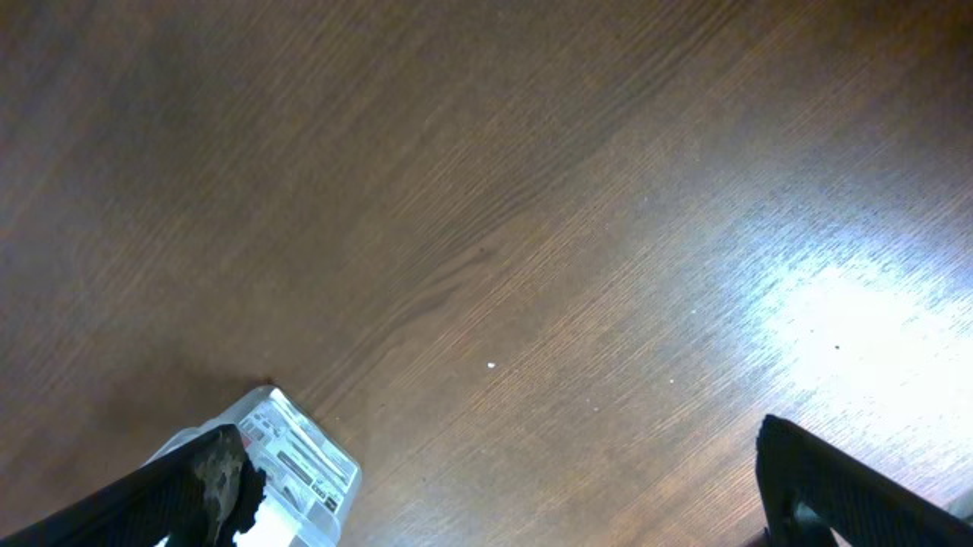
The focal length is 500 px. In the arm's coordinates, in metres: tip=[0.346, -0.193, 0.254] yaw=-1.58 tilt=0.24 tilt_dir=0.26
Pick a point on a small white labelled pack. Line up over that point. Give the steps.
Small white labelled pack: pixel (297, 465)
Where the gripper would land: (508, 249)
Error right in the image ≈ -0.148 m
Error up in the image ≈ -0.151 m
Image right, in the arm's axes = (cos(yaw), sin(yaw)) = (cos(-1.58), sin(-1.58)) = (-0.009, -1.000)
Image up, in the arm's axes = (-sin(yaw), cos(yaw)) = (1.000, -0.009)
Move = error right · image right + error up · image up = -0.148 · (-0.009, -1.000) + (-0.151) · (1.000, -0.009) = (-0.150, 0.149) m
New position = tip + move = (0.346, -0.193) + (-0.150, 0.149) = (0.196, -0.044) m
Distance to move = √((-0.150)² + 0.149²) = 0.211 m
Lined up already (within 0.02 m)? 0.211 ≥ 0.02, so no
